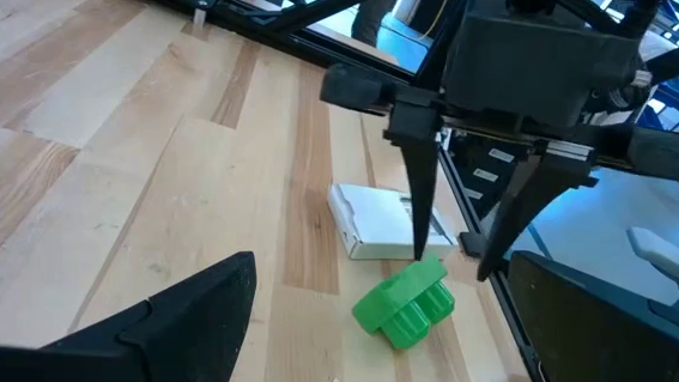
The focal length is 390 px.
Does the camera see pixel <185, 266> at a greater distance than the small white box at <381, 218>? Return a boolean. false
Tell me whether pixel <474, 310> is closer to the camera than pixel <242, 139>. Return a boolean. true
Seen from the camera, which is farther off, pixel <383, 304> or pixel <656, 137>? pixel <383, 304>
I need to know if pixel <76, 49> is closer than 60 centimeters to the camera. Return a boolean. true
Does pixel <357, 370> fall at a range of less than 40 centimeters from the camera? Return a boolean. true
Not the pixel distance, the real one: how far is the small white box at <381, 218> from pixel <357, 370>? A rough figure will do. 12 centimeters
